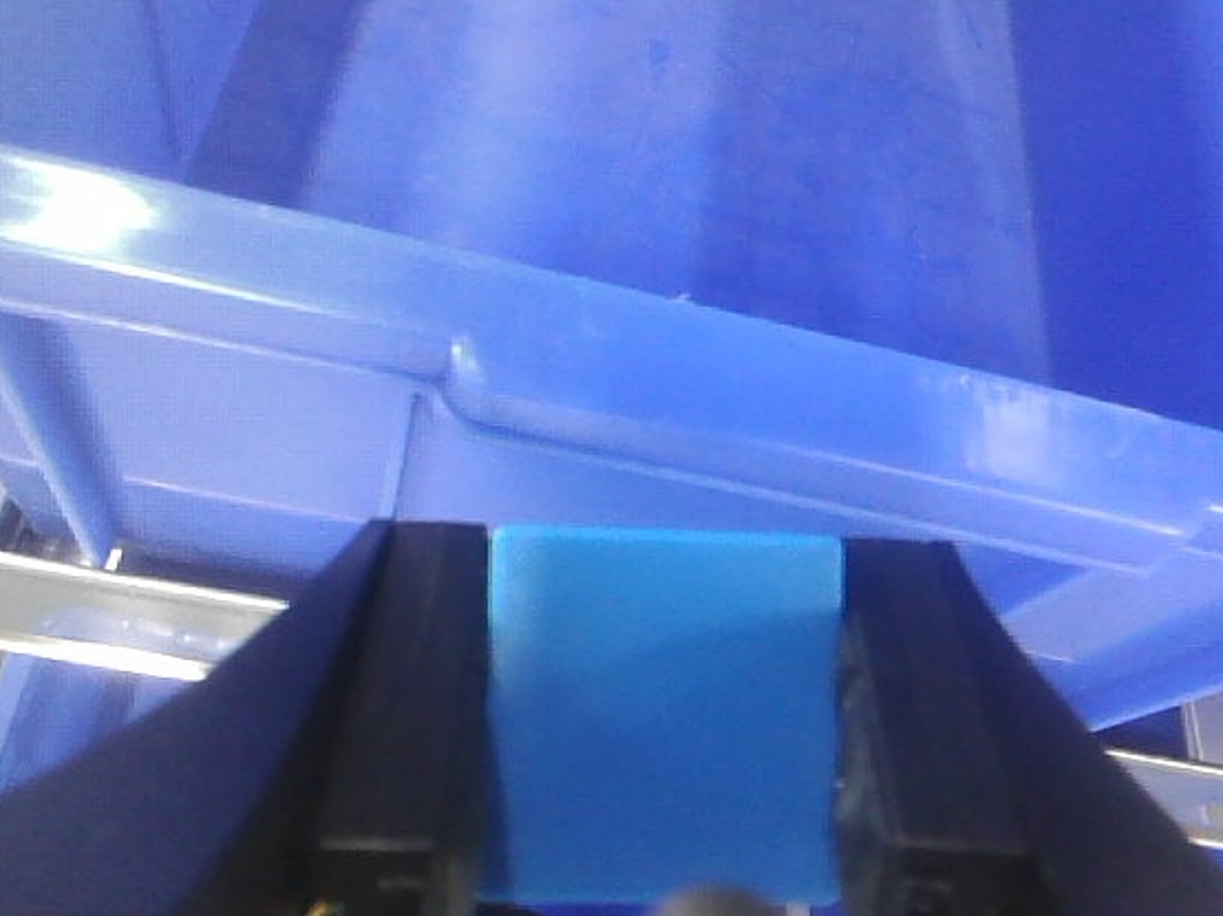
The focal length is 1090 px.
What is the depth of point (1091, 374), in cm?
38.8
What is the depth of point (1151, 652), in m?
0.285
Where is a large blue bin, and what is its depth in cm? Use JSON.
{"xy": [681, 400], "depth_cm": 16.3}
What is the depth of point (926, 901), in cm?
7.3
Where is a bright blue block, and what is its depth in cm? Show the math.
Location: (663, 709)
Endpoints: (659, 897), (667, 531)
Size in pixels = sqrt((667 - 659)**2 + (897 - 531)**2) = 366 px
Actual size ~ 3.4 cm
Depth = focal length * actual size / size in pixels = 1090 * 3.4 / 366 = 10.1 cm
